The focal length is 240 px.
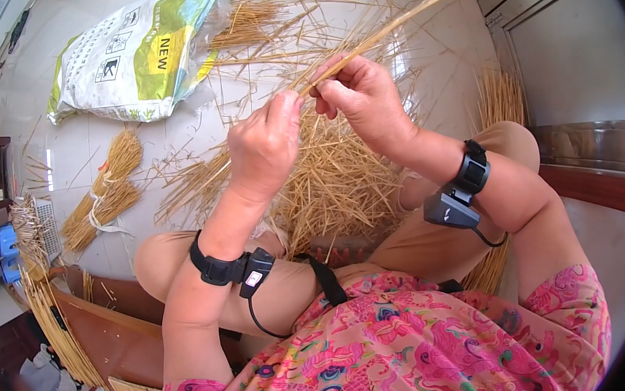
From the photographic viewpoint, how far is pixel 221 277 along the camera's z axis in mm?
262

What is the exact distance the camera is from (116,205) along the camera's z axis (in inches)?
25.47

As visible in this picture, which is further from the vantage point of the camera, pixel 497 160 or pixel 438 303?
pixel 438 303

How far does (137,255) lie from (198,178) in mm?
428

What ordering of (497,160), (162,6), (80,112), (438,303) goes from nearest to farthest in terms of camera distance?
(497,160) < (438,303) < (162,6) < (80,112)

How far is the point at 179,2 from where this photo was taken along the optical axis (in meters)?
0.482

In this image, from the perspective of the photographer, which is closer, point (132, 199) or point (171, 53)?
point (171, 53)

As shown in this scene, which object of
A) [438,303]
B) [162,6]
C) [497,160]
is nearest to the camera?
[497,160]

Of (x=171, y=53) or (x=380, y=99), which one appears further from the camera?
(x=171, y=53)

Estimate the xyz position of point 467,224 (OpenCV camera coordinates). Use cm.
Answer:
(17.9, 3.6, 23.5)

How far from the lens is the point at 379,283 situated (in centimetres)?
37.4

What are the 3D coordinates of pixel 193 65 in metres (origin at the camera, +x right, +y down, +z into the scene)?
(-0.349, -0.383, 0.577)

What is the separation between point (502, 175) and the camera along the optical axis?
206 millimetres

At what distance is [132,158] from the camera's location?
64.5 cm

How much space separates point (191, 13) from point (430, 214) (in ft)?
2.509

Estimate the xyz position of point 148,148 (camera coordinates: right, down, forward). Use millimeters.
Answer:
(-566, -153, 686)

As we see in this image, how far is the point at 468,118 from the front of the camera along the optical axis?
643 mm

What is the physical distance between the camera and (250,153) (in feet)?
0.739

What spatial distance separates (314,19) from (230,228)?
2.252 ft

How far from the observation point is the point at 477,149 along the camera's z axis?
20.3 centimetres

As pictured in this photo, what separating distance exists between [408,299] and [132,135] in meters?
0.875

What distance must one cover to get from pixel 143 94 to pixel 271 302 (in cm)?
68.7

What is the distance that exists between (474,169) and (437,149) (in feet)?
0.157
